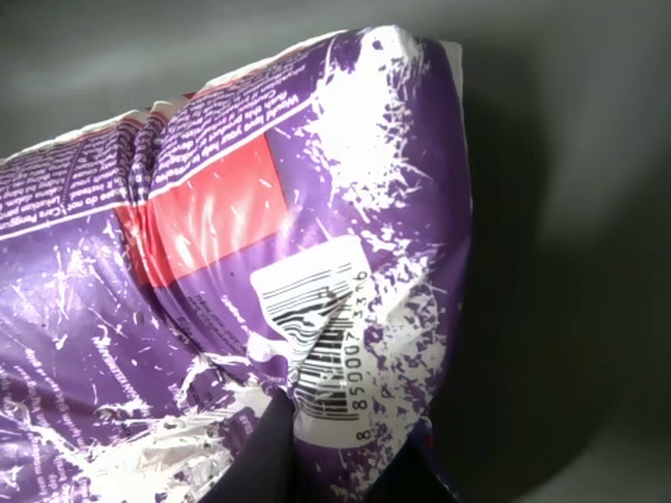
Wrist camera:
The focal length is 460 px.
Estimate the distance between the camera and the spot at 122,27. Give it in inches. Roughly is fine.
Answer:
4
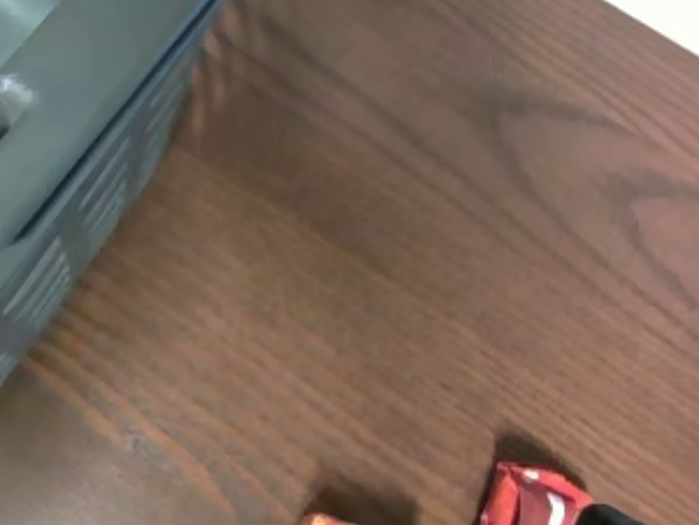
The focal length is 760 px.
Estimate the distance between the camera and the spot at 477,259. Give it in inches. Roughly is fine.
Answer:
16
